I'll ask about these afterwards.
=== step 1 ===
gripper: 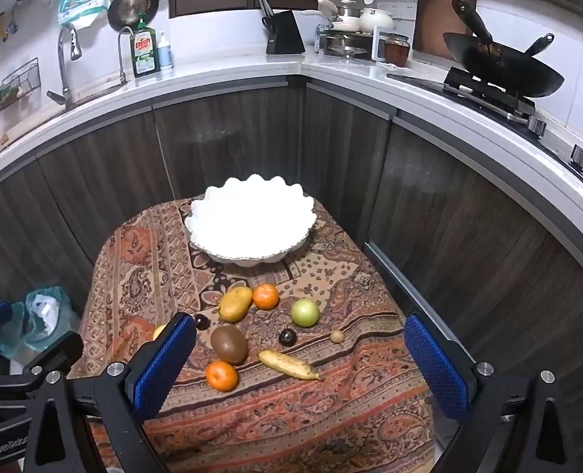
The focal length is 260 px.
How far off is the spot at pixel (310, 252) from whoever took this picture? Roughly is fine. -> 548 mm, roughly.
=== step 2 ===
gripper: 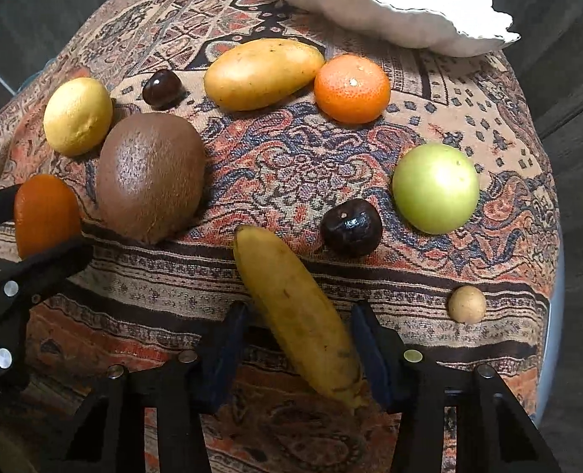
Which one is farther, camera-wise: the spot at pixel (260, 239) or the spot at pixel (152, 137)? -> the spot at pixel (260, 239)
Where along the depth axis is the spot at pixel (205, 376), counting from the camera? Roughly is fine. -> About 72 mm from the camera.
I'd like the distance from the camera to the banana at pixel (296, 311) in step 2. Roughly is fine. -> The banana at pixel (296, 311) in step 2 sits about 106 mm away.
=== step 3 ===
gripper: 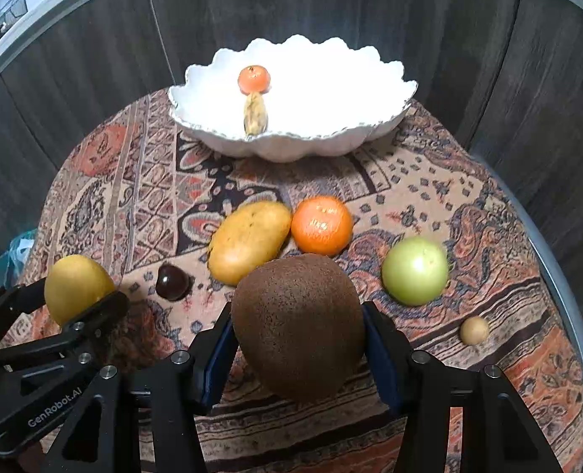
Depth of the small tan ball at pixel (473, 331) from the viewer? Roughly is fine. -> Roughly 140 mm from the viewpoint.
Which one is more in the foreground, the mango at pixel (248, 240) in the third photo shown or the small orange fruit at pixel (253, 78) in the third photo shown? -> I'd say the mango.
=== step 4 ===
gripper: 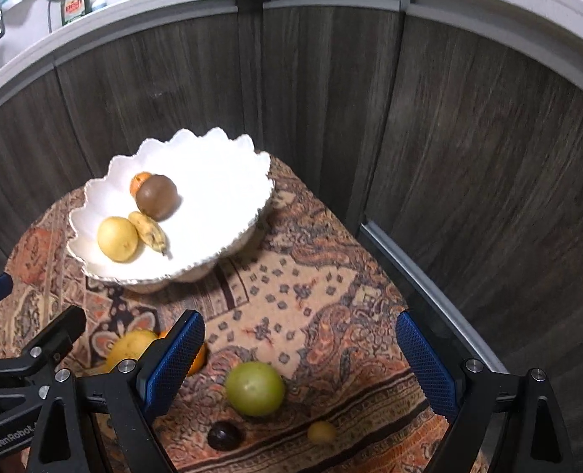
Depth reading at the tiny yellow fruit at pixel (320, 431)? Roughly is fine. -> It's roughly 159 mm from the lens.
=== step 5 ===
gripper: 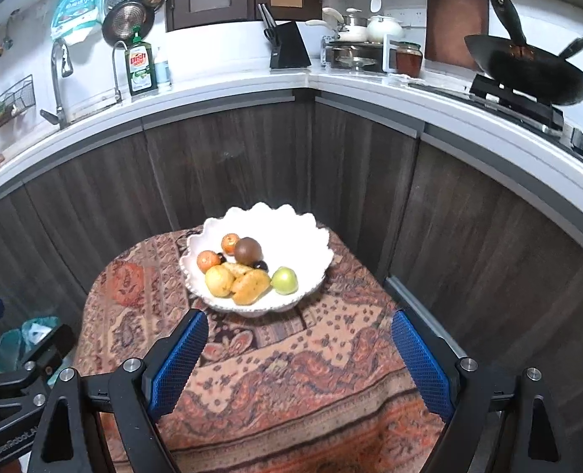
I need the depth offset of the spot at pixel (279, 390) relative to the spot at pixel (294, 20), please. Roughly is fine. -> Close to -623 mm.
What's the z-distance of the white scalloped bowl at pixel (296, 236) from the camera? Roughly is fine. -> 545 mm.
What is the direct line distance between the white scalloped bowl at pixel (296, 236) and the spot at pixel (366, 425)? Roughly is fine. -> Somewhere around 386 mm.
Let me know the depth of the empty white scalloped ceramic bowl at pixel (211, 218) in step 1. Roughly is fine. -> The empty white scalloped ceramic bowl at pixel (211, 218) in step 1 sits about 599 mm away.
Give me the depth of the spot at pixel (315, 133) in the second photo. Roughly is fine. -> 151 mm.
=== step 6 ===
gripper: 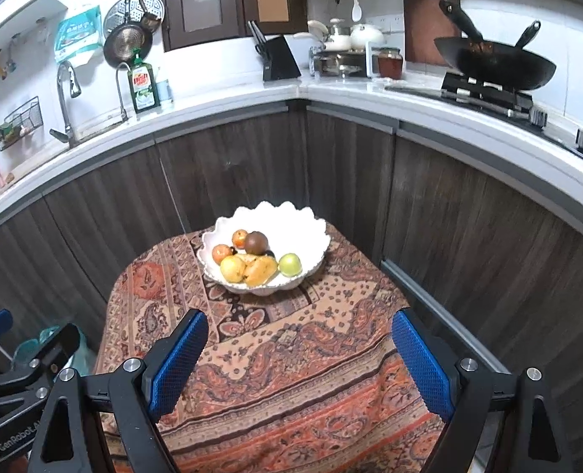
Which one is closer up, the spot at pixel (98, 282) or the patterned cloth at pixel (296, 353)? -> I'd say the patterned cloth at pixel (296, 353).
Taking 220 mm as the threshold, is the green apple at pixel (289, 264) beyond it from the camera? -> Yes
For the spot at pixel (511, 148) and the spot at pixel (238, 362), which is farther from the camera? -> Looks like the spot at pixel (238, 362).
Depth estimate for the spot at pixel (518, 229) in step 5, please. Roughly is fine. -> I'd say 244 mm.
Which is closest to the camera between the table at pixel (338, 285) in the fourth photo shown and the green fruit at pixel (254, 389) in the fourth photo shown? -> The green fruit sits closer.
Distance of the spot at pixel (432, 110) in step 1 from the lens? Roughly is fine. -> Around 332 mm.
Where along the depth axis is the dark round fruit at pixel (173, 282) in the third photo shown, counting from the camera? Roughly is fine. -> 177 mm.
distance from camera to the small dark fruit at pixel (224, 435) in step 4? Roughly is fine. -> It's 154 mm away.
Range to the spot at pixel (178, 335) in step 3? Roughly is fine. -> The camera is 172 mm from the spot at pixel (178, 335) in step 3.
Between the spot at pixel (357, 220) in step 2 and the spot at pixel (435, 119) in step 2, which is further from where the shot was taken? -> The spot at pixel (435, 119) in step 2 lies farther out.
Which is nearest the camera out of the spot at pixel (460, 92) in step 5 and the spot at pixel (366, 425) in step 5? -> The spot at pixel (366, 425) in step 5, by the look of it.
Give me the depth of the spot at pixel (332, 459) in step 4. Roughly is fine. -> 153 mm from the camera.
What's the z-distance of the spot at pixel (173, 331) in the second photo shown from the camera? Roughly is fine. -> Roughly 128 mm.
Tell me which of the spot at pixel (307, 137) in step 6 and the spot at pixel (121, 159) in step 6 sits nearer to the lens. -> The spot at pixel (121, 159) in step 6 is nearer.
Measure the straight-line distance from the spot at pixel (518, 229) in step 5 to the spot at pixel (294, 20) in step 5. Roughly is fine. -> Around 1300 mm, point to point.
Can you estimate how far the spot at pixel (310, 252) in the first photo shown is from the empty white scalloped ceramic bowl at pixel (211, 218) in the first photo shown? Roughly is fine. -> Around 248 mm.
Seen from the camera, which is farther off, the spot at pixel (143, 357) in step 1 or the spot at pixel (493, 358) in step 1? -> The more distant is the spot at pixel (493, 358) in step 1.
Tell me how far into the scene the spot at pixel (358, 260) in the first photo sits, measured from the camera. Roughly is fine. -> Looks like 533 mm.
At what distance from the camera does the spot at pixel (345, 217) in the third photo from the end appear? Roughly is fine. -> Around 445 mm.
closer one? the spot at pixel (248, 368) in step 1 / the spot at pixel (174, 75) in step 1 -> Should be the spot at pixel (248, 368) in step 1.
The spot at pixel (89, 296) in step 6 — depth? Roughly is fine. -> Approximately 707 mm.
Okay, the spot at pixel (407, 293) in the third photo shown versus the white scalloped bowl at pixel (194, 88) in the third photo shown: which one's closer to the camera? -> The closer one is the spot at pixel (407, 293) in the third photo shown.
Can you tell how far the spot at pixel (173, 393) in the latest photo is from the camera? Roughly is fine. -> About 74 mm from the camera.
